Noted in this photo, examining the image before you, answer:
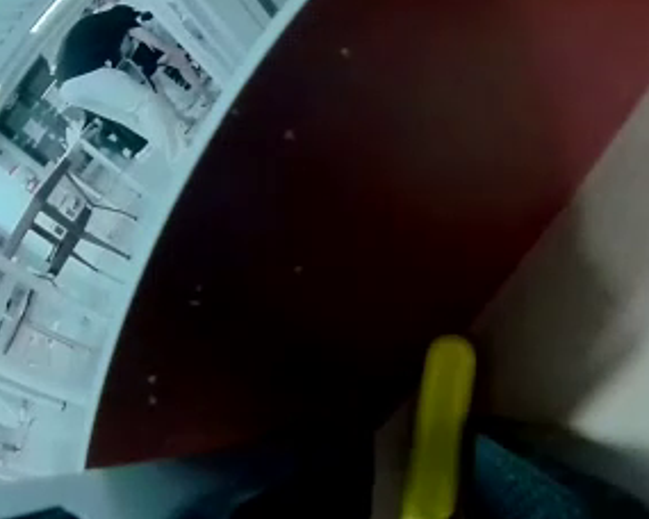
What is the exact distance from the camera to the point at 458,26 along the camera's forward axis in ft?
0.197

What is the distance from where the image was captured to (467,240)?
0.309 ft

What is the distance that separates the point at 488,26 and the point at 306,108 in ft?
0.146

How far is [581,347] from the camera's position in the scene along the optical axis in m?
0.082

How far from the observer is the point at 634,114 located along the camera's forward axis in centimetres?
8.5

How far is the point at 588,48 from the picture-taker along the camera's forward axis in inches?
2.68

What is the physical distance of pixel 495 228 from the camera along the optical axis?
0.095 meters

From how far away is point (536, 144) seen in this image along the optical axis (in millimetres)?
82

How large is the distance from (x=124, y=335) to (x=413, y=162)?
7.8 centimetres

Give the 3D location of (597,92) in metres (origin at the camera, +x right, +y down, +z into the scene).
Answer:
(0.081, -0.053, 0.077)

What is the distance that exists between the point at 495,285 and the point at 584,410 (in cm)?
5.2

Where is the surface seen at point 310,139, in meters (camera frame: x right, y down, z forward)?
(-0.003, -0.024, 0.068)

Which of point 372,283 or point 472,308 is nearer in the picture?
point 372,283

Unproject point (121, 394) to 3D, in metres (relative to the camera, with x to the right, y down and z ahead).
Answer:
(-0.054, 0.034, 0.087)

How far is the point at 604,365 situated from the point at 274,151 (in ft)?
0.340

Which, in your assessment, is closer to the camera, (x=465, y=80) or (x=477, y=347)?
(x=465, y=80)

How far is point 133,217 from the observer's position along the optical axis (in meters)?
2.777

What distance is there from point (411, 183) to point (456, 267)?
3.5 centimetres

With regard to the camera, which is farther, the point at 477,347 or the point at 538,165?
the point at 477,347

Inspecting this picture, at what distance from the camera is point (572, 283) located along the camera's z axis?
0.090m

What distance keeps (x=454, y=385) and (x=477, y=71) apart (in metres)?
0.092
